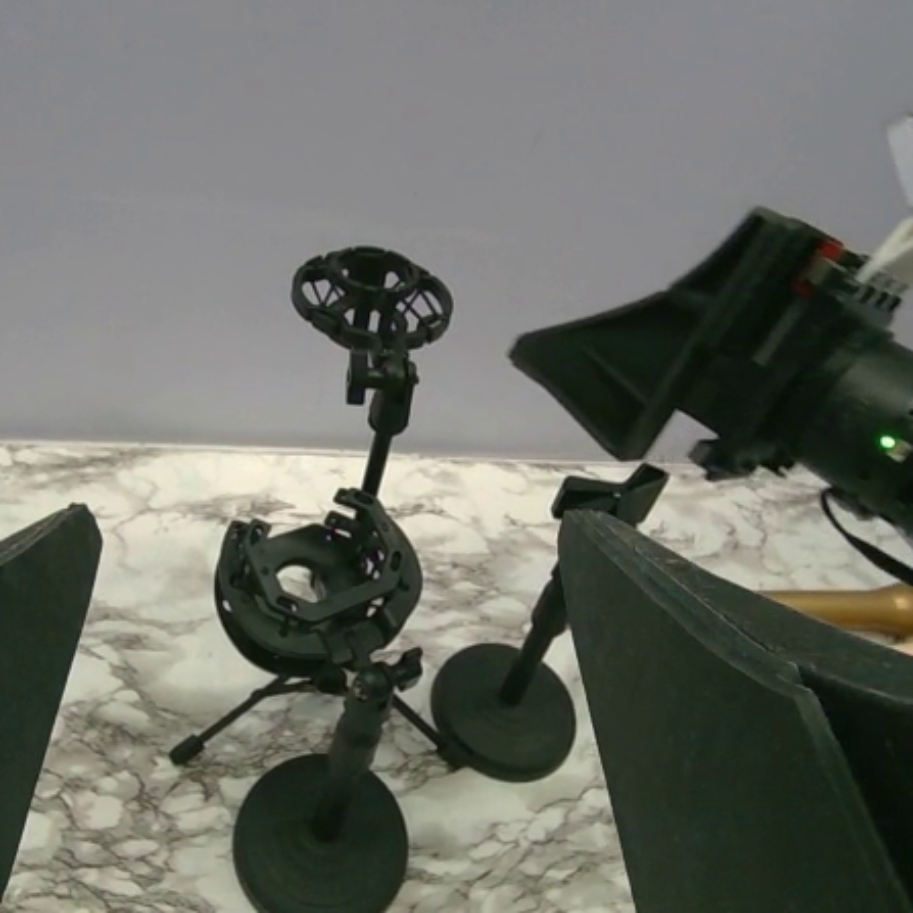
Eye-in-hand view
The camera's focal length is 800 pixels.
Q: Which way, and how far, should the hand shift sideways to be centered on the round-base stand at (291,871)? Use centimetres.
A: 3.9 centimetres left
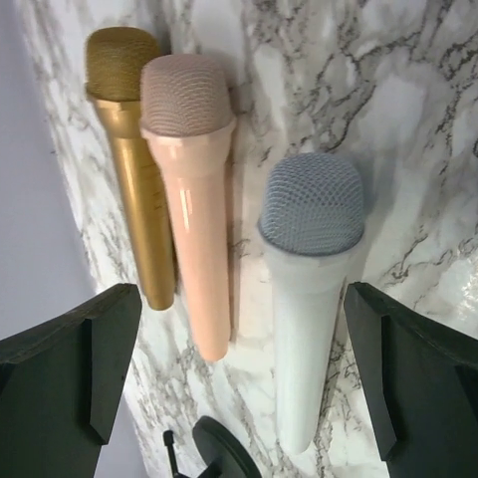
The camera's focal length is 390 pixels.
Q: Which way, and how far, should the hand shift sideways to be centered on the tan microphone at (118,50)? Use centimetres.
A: 6.7 centimetres left
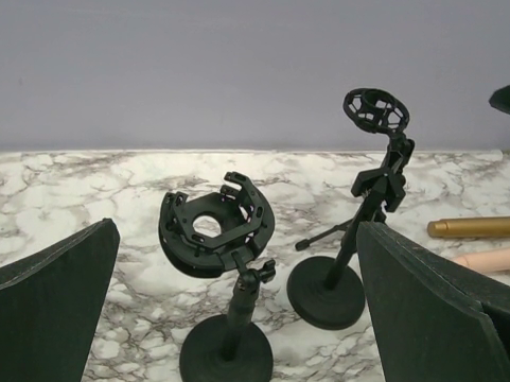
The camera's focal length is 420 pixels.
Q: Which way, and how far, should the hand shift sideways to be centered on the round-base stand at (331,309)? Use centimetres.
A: 10.4 centimetres right
